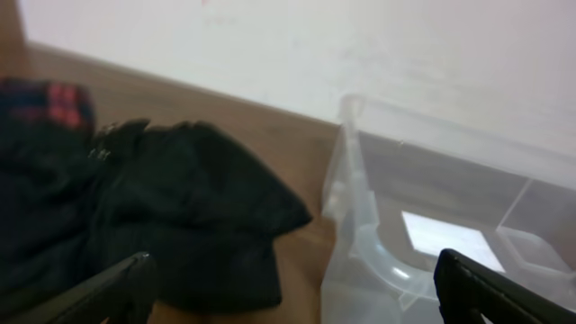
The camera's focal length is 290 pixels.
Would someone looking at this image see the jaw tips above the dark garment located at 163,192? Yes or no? no
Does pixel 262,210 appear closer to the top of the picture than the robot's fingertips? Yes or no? yes
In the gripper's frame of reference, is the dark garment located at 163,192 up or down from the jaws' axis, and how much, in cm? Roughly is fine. down: 5 cm
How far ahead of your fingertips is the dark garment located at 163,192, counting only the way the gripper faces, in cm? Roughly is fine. 13 cm
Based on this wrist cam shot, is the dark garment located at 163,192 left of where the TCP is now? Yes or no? yes
